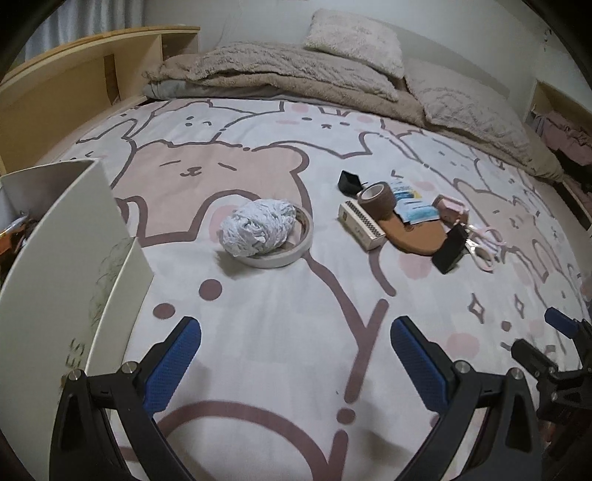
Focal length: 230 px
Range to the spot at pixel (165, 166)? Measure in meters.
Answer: ~0.293 meters.
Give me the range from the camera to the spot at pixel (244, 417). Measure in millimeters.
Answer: ~115 millimeters.
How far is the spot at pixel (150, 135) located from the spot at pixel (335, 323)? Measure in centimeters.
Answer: ~47.8 centimeters.
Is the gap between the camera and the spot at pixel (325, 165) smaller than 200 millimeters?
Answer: Nope.
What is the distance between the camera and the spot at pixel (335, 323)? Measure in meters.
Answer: ~0.167 meters.
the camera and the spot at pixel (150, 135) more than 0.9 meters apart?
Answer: Nope.
